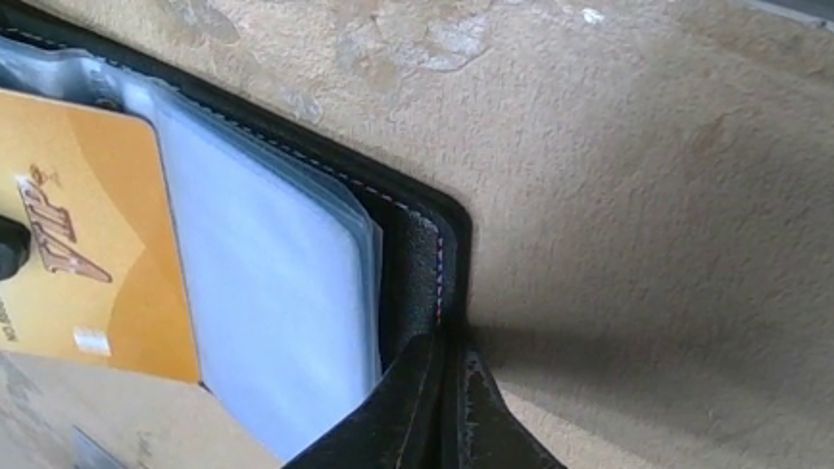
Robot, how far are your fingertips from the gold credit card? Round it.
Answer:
3 inches
